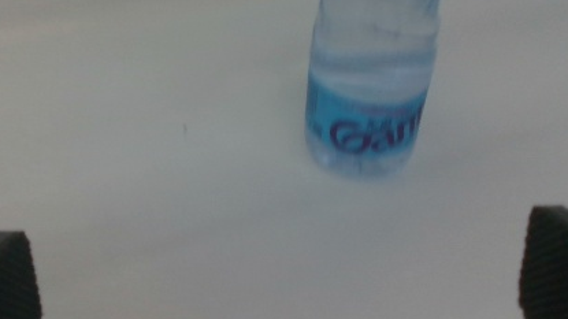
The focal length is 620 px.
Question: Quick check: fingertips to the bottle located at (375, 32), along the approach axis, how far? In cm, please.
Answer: 18.8cm

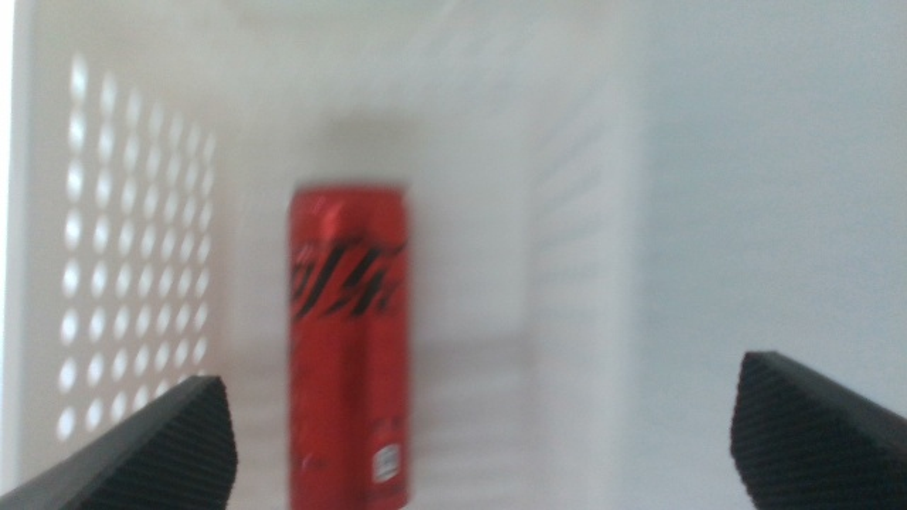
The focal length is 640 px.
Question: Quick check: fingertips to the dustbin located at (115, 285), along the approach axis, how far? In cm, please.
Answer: 11.0cm

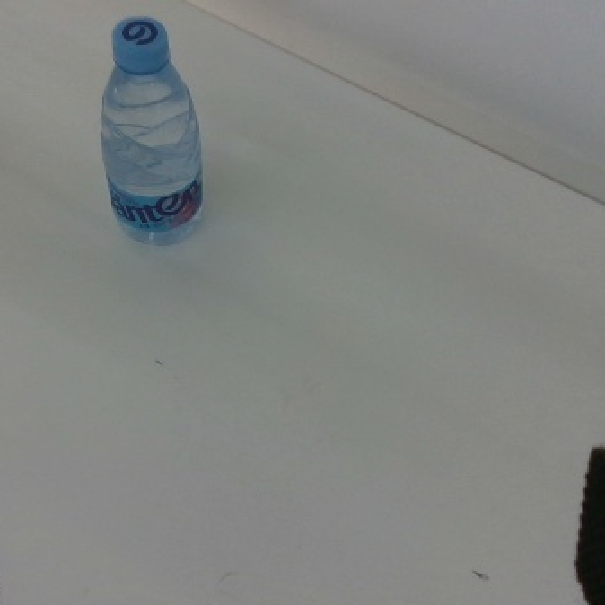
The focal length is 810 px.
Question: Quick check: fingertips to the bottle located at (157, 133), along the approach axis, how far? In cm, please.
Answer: 41.7cm

